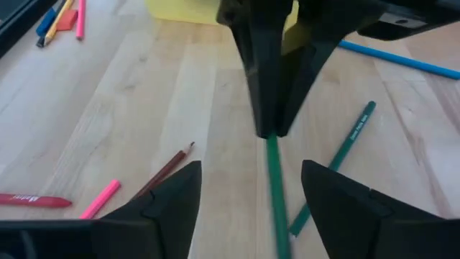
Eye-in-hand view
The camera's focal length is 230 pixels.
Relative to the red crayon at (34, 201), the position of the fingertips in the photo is higher.
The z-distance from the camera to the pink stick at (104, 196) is 191 mm.
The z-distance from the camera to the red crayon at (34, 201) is 190 mm.
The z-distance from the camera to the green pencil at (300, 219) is 177 mm.
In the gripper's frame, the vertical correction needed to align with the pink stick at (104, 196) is 60 mm down.
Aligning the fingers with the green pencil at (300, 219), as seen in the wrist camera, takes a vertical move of 68 mm down.
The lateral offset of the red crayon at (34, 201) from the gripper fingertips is 174 mm to the left.
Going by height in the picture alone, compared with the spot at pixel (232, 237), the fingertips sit higher.
